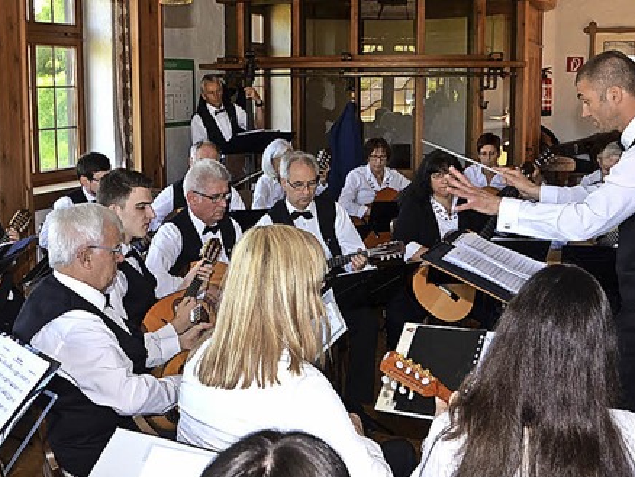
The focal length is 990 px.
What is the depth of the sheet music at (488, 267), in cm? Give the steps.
Endpoints: (452, 242), (532, 276)
Actual size ≈ 33.3 cm
Size in pixels = sqrt((532 - 452)^2 + (276 - 242)^2) = 87 px
Distance from the camera = focal length * actual size / size in pixels = 990 * 33.3 / 87 = 378.9 cm
